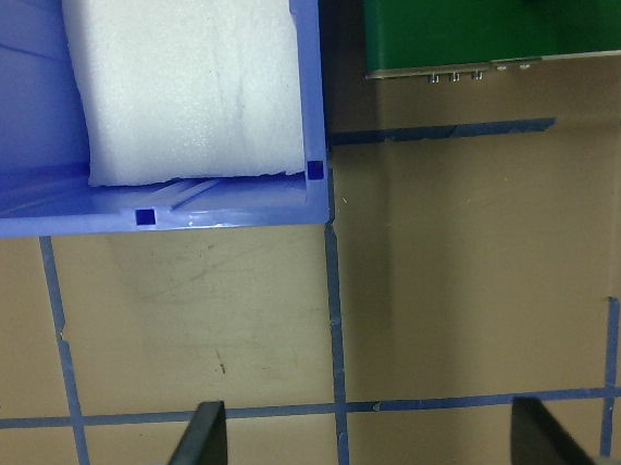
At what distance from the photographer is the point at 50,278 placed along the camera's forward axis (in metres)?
0.439

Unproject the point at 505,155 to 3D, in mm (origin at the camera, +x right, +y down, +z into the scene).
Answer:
(157, -62, 402)

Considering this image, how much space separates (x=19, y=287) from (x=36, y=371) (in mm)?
79

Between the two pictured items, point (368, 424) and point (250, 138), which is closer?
point (250, 138)

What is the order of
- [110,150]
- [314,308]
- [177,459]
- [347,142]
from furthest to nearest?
[314,308] → [347,142] → [110,150] → [177,459]

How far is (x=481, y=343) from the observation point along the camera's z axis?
437mm

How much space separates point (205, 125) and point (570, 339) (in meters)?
0.355

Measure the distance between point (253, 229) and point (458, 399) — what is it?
23.7 cm

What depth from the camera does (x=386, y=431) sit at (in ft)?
1.502

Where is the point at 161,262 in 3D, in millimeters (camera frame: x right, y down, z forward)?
(-126, 25, 433)

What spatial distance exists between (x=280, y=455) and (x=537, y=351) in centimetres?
25.1

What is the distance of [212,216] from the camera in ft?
0.913

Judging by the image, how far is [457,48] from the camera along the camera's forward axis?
317 millimetres

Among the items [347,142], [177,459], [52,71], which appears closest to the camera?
[177,459]

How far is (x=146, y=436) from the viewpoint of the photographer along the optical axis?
0.468m

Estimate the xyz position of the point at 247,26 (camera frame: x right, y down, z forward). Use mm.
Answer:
(-45, -146, 359)

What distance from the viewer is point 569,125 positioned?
39.5cm

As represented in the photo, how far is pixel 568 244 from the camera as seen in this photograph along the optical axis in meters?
0.416

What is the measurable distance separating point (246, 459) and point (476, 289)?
0.859ft

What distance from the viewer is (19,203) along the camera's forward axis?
31.2 cm

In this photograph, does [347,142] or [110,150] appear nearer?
[110,150]

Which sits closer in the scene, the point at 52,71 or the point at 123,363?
the point at 52,71

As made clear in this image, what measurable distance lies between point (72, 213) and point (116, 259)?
0.150 m
